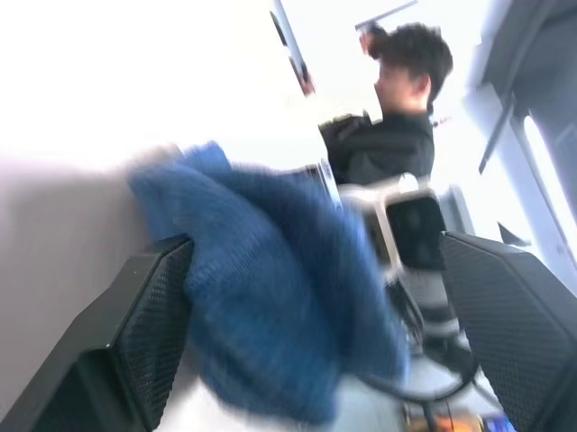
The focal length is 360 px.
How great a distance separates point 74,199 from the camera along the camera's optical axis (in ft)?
0.329

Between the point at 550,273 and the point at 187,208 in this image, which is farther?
the point at 187,208

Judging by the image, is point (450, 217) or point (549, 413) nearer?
point (549, 413)

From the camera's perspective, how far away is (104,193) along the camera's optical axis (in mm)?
110

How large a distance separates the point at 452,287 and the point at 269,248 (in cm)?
5.0

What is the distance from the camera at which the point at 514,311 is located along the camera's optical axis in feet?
0.221

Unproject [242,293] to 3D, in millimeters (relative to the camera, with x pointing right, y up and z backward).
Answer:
(-11, -19, -88)

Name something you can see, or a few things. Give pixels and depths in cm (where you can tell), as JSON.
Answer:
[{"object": "person", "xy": [389, 136]}, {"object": "sock", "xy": [271, 297], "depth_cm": 9.3}]

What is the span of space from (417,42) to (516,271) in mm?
1022

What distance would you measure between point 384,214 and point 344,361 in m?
0.093

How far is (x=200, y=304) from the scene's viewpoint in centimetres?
8.5

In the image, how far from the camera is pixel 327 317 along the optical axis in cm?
10.2

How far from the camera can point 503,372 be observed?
0.071m

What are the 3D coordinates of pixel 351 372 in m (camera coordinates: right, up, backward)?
(0.018, -0.045, -0.103)

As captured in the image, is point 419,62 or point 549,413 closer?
point 549,413

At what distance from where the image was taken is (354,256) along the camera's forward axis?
0.320 ft

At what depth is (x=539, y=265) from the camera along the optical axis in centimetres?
7.0

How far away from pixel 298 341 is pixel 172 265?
4.1 centimetres
